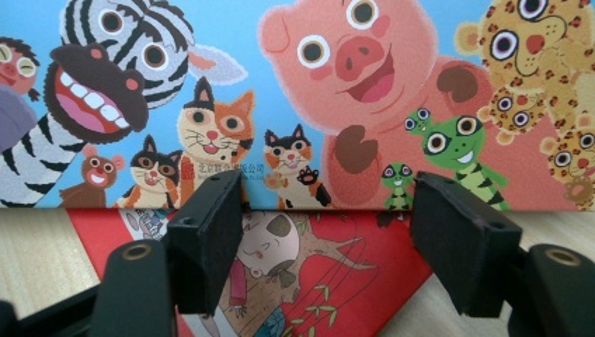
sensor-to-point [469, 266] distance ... 66 millimetres
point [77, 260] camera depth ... 112 millimetres
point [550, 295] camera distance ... 48 millimetres
